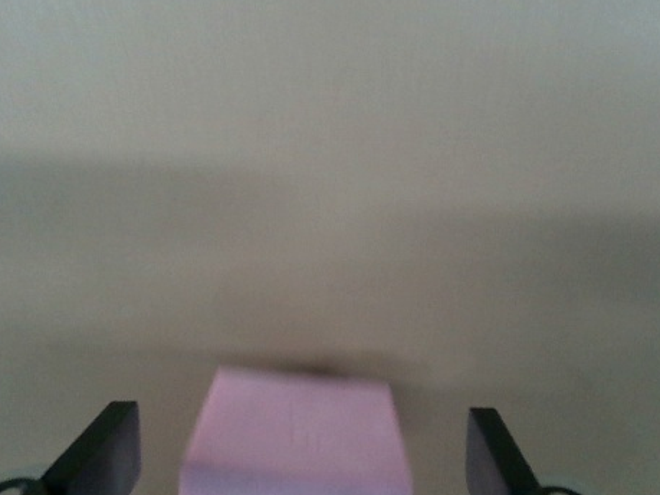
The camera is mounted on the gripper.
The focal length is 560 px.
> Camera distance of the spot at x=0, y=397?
The depth is 20.8 centimetres.
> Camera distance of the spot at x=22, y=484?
The depth is 11.4 centimetres.
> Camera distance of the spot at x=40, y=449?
The depth is 21.4 centimetres.
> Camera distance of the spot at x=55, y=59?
The depth is 17.5 centimetres.
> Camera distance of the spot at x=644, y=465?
The depth is 21.1 centimetres.
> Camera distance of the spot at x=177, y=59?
The depth is 17.4 centimetres.
